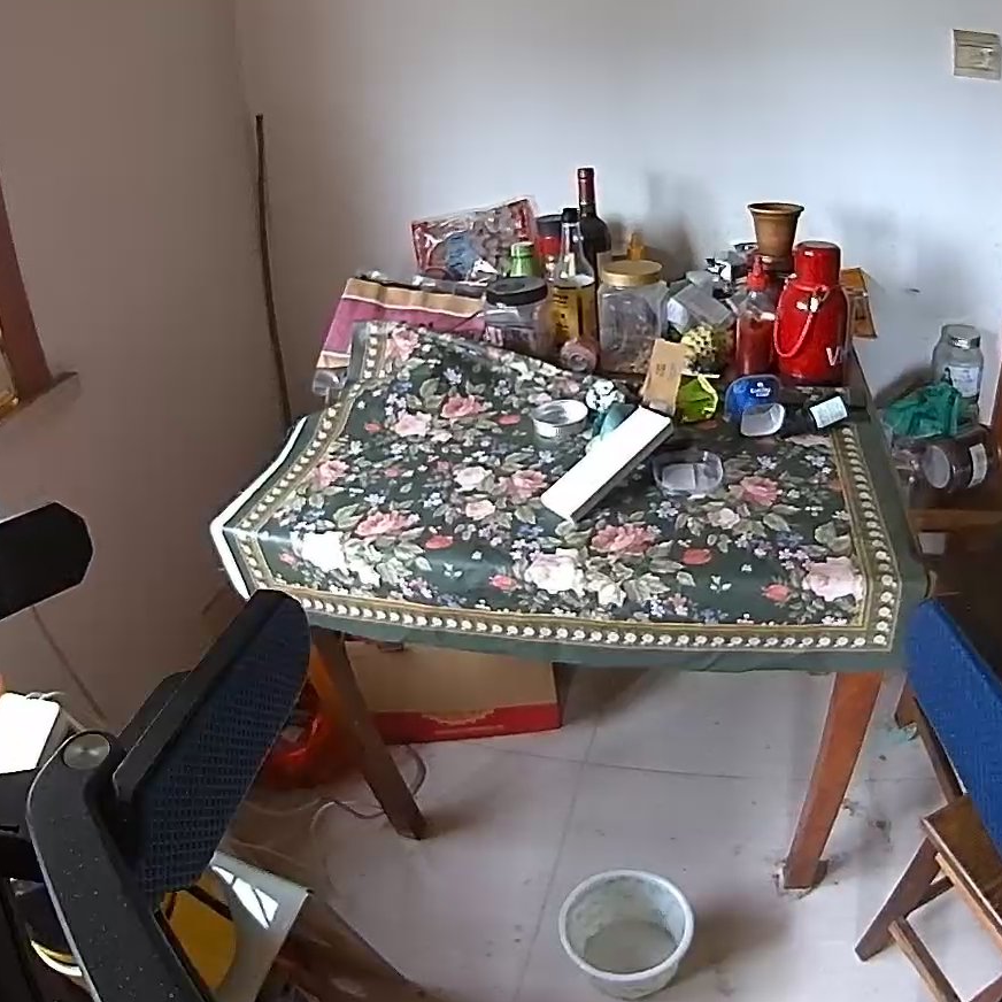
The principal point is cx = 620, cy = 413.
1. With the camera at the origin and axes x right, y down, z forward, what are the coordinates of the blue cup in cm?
(17.7, -0.9, 82.4)
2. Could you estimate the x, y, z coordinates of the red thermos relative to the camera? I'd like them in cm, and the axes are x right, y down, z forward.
(27.7, -11.2, 89.6)
